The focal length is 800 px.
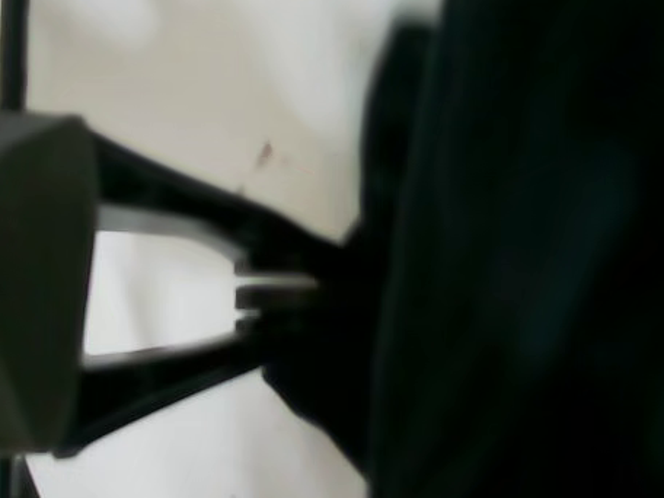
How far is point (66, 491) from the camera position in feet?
1.10

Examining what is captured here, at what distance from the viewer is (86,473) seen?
0.33 meters

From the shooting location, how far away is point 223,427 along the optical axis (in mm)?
272

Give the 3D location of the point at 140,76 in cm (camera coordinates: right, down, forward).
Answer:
(-8.0, -7.2, 33.0)

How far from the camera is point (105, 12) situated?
0.36 meters

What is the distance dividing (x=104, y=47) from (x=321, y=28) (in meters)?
0.14

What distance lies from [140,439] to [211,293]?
2.62 inches

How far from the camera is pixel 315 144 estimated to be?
0.25 meters

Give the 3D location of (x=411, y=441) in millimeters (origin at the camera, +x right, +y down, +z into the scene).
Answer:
(16, 39, 163)

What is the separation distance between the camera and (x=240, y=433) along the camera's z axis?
26.6 centimetres

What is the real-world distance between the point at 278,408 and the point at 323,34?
4.76 inches

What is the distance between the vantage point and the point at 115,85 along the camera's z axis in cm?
34.5

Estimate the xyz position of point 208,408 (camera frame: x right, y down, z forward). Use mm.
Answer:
(-43, 55, 278)

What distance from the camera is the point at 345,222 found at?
24.2cm

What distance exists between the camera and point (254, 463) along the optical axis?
26.0cm
